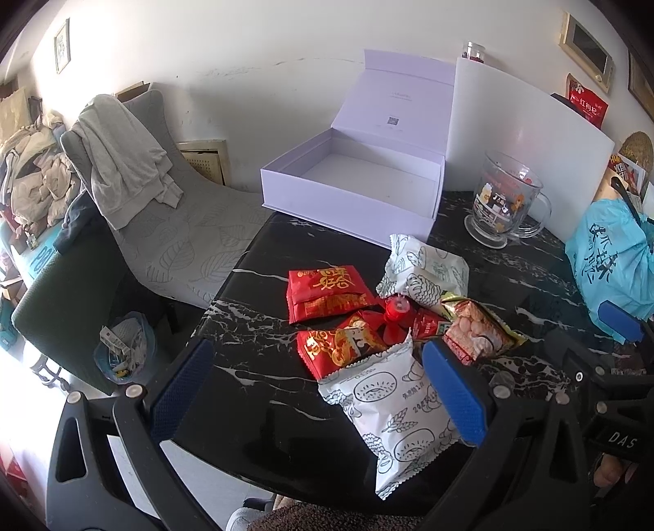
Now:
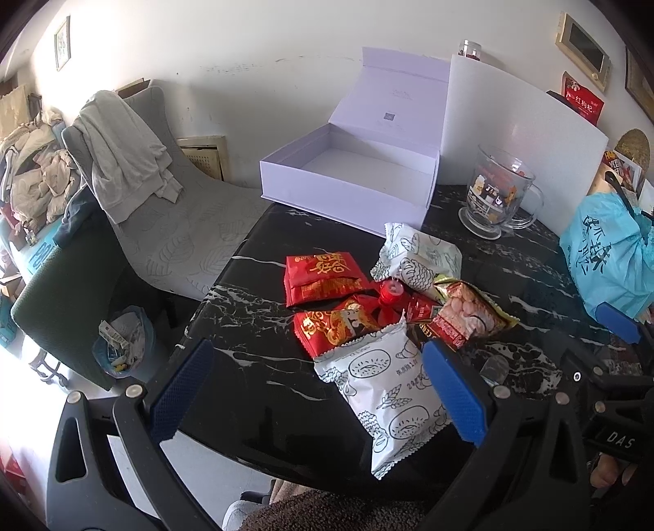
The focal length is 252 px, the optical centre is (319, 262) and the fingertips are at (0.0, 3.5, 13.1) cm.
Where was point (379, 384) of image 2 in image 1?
[385, 408]
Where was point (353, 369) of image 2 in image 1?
[358, 392]
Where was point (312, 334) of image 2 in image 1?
[316, 354]
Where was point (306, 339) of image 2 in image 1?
[310, 359]
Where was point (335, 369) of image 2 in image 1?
[340, 391]
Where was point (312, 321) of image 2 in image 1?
[316, 341]
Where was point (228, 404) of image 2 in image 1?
[230, 423]
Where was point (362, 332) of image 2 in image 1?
[367, 352]
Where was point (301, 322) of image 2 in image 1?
[305, 341]
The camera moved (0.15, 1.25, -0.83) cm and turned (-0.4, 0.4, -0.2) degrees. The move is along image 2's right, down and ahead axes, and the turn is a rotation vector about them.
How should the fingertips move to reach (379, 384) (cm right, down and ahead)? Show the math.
Same point in image 1: (385, 408)
Lens distortion: too large to triangulate
Depth: about 14.0 cm
Right of the camera: about 3.7 cm
Down from the camera: about 7.6 cm
From the fingertips = (right, down, depth) - fingertips = (3.7, 7.6, 14.0) - (0.0, 3.5, 13.1) = (3.7, 4.1, 0.9) cm
Between the fingers? no
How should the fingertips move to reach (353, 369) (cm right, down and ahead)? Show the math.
Same point in image 1: (358, 392)
Lens distortion: too large to triangulate
Depth: about 15.2 cm
Right of the camera: about 2.2 cm
Down from the camera: about 7.0 cm
From the fingertips = (right, down, depth) - fingertips = (2.2, 7.0, 15.2) - (0.0, 3.5, 13.1) = (2.2, 3.5, 2.1) cm
Between the fingers? no
